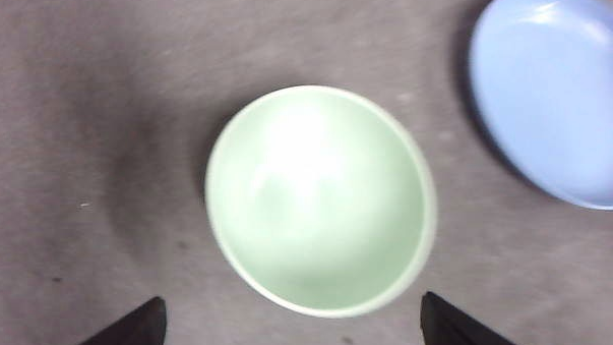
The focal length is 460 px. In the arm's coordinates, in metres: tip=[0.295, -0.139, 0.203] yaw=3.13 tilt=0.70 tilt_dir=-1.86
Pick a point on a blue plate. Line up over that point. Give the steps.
Blue plate: pixel (552, 90)
Where the gripper would land: (236, 330)
Offset right in the picture ≈ 0.263 m
Offset up in the picture ≈ 0.196 m
Picture right, in the arm's axes = (cos(yaw), sin(yaw)) = (cos(3.13), sin(3.13)) = (-1.000, 0.012)
Picture up, in the arm's axes = (-sin(yaw), cos(yaw)) = (-0.012, -1.000)
Move = offset right × picture right + offset up × picture up = 0.263 × (-1.000, 0.012) + 0.196 × (-0.012, -1.000) = (-0.265, -0.193) m
Target = tip + move = (0.295, -0.139) + (-0.265, -0.193) = (0.030, -0.332) m
Length of the move = √((-0.265)² + (-0.193)²) = 0.328 m
Lined up before moving (within 0.02 m)? 0.328 ≥ 0.02, so no
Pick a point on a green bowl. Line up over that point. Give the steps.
Green bowl: pixel (320, 199)
Where the gripper would land: (236, 330)
Offset right in the picture ≈ 0.053 m
Offset up in the picture ≈ 0.085 m
Picture right, in the arm's axes = (cos(yaw), sin(yaw)) = (cos(3.13), sin(3.13)) = (-1.000, 0.012)
Picture up, in the arm's axes = (-sin(yaw), cos(yaw)) = (-0.012, -1.000)
Move = offset right × picture right + offset up × picture up = 0.053 × (-1.000, 0.012) + 0.085 × (-0.012, -1.000) = (-0.054, -0.084) m
Target = tip + move = (0.295, -0.139) + (-0.054, -0.084) = (0.241, -0.223) m
Length of the move = √((-0.054)² + (-0.084)²) = 0.100 m
Lined up before moving (within 0.02 m)? 0.100 ≥ 0.02, so no
